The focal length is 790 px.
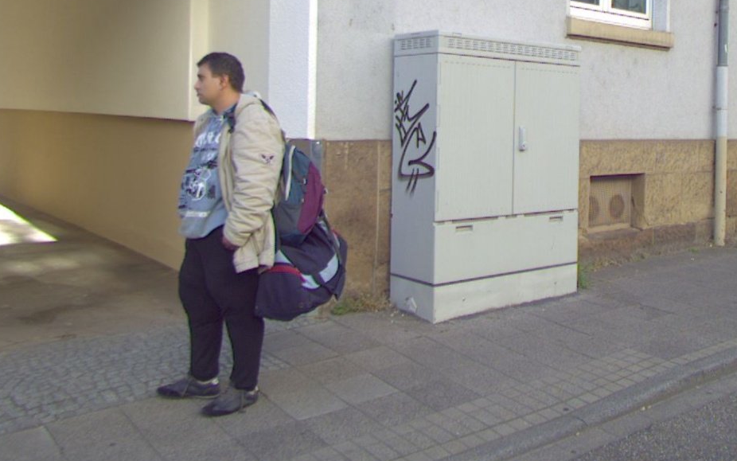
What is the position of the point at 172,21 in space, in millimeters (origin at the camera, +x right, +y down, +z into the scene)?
(-1576, -1655, 6670)

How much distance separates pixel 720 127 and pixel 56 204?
763 centimetres

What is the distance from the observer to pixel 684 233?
7609mm

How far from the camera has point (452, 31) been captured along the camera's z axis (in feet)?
16.5

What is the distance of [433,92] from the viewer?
510cm

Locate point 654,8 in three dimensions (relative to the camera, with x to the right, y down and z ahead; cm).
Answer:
(281, -209, 728)

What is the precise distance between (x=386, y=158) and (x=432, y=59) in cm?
77

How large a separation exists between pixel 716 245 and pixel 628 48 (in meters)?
2.26

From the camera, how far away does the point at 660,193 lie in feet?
24.0

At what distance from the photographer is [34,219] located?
9.53 metres

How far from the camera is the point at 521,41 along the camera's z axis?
5.37 metres

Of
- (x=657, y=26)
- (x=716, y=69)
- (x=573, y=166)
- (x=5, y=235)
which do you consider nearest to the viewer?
(x=573, y=166)

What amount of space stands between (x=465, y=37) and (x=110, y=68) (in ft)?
14.0

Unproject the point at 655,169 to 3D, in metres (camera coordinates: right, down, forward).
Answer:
(2.74, -0.54, 7.23)

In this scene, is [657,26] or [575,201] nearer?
[575,201]

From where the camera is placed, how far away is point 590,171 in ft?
21.9

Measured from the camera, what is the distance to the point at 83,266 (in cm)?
694

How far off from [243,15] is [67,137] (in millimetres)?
4438

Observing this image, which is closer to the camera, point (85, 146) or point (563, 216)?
point (563, 216)

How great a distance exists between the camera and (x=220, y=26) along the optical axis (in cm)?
624

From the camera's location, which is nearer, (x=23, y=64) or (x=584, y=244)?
(x=584, y=244)

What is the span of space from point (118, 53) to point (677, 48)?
17.6 ft

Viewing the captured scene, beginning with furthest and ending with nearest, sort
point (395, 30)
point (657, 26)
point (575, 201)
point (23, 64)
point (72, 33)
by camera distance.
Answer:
point (23, 64) > point (72, 33) > point (657, 26) > point (575, 201) > point (395, 30)
